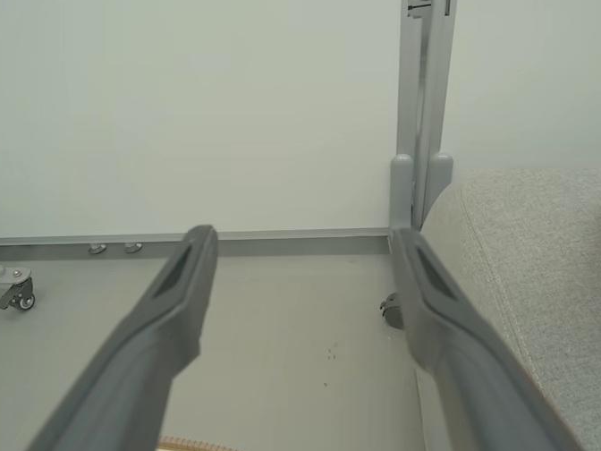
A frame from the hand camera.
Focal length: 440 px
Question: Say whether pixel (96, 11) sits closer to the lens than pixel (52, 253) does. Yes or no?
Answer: Yes.

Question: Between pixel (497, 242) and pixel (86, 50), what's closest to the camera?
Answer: pixel (497, 242)

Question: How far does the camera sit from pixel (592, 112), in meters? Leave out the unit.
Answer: 0.713

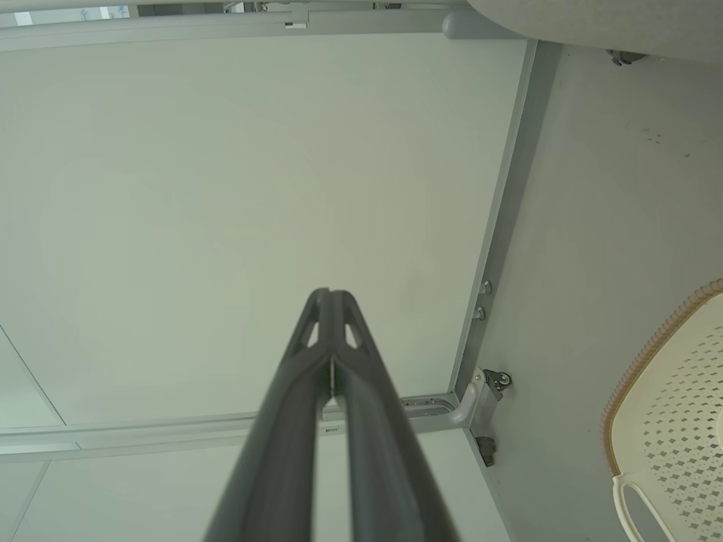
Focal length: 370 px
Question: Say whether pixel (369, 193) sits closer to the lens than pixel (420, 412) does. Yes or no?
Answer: Yes.

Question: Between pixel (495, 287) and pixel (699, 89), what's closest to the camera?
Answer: pixel (699, 89)

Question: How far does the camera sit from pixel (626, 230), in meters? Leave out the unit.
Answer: 0.603

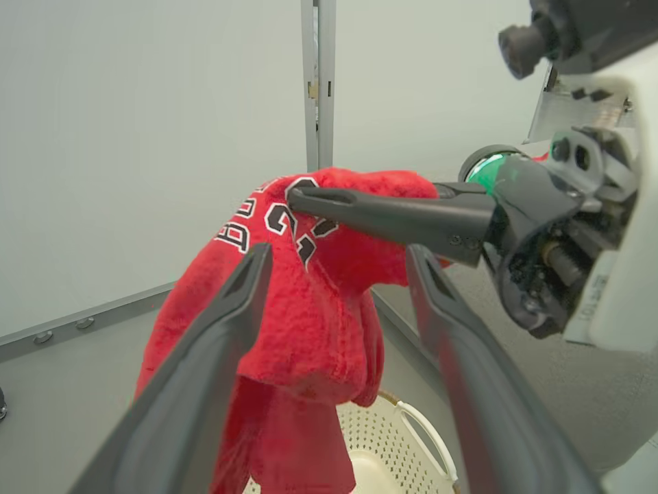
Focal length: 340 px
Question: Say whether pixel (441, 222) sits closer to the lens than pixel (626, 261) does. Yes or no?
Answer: No.

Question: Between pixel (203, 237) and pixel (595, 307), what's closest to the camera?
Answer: pixel (595, 307)

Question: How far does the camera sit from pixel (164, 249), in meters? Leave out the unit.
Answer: 0.763

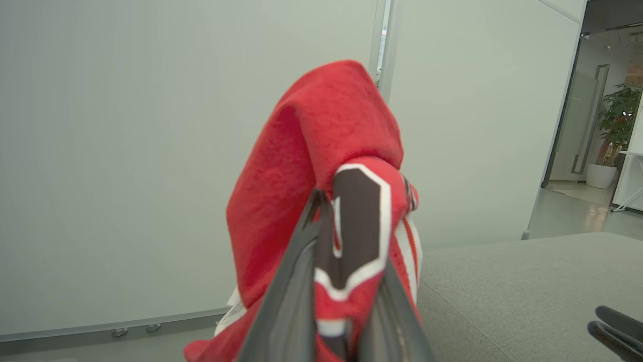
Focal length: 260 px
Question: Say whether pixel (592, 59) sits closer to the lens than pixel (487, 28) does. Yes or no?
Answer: No.

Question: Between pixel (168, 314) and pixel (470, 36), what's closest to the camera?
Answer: pixel (168, 314)

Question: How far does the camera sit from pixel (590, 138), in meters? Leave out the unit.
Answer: 3.733

